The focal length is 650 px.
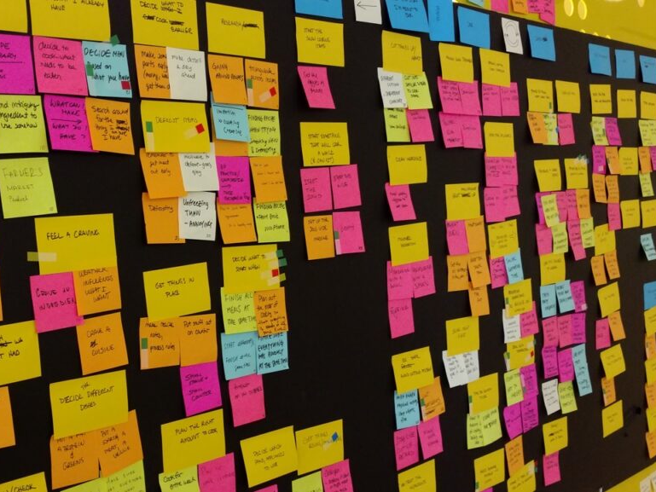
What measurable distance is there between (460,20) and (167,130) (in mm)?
711

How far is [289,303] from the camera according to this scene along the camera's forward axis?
3.70ft

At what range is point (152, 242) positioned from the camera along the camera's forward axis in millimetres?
974

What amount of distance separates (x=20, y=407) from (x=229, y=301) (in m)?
0.34

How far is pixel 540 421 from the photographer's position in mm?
1565

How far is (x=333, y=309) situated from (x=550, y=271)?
2.15 feet

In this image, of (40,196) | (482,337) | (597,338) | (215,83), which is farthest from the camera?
(597,338)

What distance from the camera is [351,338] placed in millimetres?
1212

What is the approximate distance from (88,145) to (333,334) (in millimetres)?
533

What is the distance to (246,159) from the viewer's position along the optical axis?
41.9 inches

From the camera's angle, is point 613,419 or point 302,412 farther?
point 613,419

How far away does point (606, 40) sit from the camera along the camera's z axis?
1703mm

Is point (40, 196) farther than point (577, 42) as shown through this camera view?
No

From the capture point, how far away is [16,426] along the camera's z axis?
2.86 feet

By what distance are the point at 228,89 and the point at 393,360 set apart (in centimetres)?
60

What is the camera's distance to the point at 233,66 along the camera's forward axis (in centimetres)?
105

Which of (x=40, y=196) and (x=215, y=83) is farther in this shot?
(x=215, y=83)

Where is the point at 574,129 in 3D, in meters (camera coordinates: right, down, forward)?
(0.62, -0.29, 1.61)

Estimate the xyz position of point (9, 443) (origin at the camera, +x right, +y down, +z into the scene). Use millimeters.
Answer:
(-421, 262, 863)

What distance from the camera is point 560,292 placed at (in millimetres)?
1584

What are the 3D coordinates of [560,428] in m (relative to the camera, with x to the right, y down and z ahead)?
(0.58, 0.45, 1.61)

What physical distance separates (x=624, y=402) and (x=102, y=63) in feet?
5.26

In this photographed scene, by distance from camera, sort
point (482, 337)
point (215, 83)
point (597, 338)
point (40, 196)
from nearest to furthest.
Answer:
point (40, 196) < point (215, 83) < point (482, 337) < point (597, 338)
